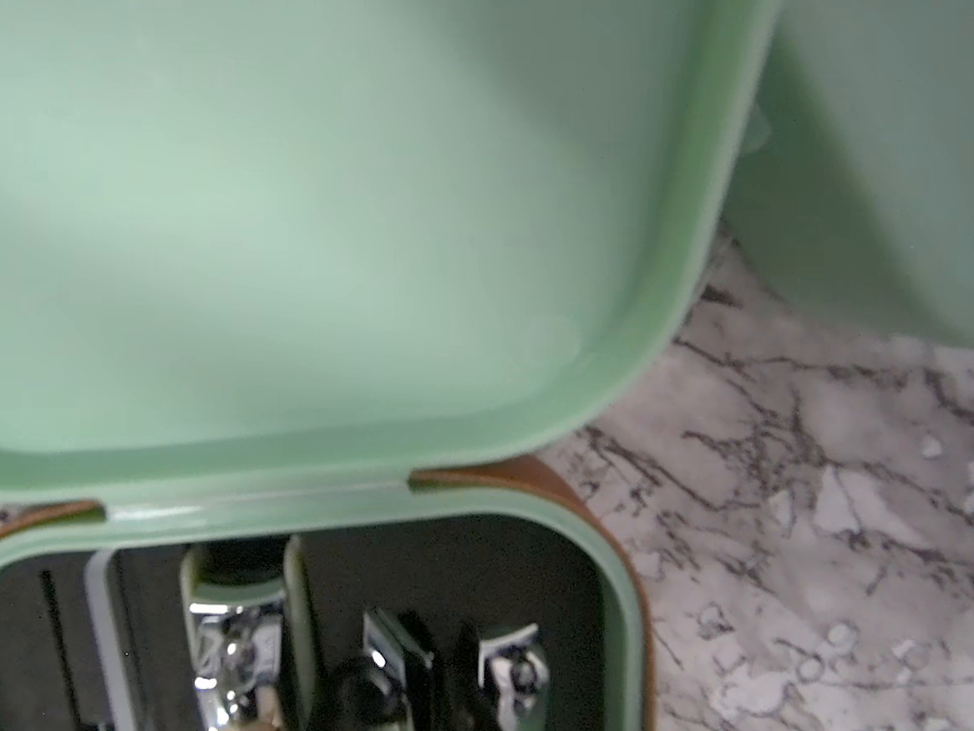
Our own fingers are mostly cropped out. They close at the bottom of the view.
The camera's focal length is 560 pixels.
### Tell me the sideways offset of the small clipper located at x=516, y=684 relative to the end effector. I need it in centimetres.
1.8 centimetres right.

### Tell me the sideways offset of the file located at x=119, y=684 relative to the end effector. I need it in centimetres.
4.5 centimetres left.

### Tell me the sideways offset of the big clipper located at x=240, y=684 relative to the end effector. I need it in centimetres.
2.5 centimetres left.

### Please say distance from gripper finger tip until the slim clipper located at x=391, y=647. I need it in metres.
Around 0.015 metres.

